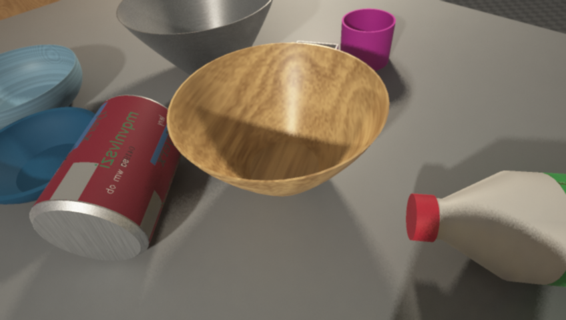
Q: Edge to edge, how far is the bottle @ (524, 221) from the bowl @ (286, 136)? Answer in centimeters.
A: 4.1 centimetres
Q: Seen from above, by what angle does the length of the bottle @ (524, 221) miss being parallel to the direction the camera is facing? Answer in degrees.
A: 77 deg
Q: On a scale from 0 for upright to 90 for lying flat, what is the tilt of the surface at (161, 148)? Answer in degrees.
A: 25 deg
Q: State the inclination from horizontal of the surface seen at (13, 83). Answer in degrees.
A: 43 deg
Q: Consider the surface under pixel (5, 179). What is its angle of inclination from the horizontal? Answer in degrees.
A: 39 deg
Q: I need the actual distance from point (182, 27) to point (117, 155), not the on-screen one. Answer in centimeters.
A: 26.2 centimetres
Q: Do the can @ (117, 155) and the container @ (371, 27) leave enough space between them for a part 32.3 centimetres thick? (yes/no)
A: no
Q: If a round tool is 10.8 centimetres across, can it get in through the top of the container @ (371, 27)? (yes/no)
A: no
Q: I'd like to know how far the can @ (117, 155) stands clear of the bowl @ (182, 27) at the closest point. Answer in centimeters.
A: 7.2 centimetres
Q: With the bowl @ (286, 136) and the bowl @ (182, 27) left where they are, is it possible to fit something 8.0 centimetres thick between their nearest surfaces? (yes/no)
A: no
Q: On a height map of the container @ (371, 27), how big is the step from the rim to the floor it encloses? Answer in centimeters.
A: 4.6 centimetres
